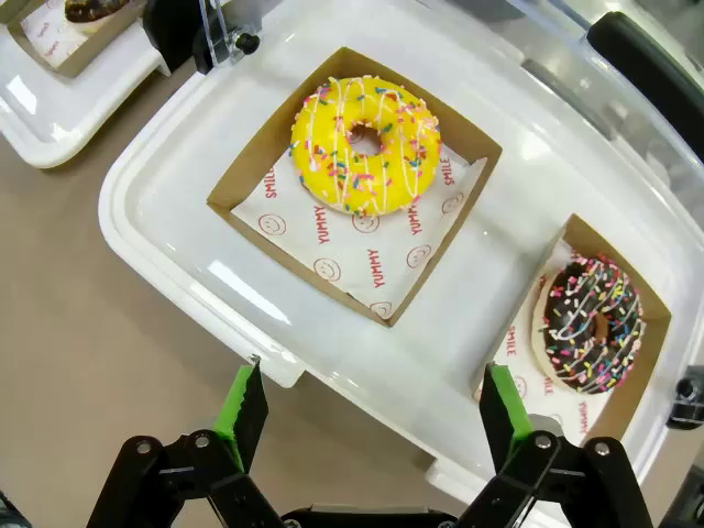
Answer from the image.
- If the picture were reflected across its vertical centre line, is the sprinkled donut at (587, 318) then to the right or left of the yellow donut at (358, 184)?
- Left.
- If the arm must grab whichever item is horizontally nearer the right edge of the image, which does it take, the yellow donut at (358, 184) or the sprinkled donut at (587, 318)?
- The sprinkled donut.
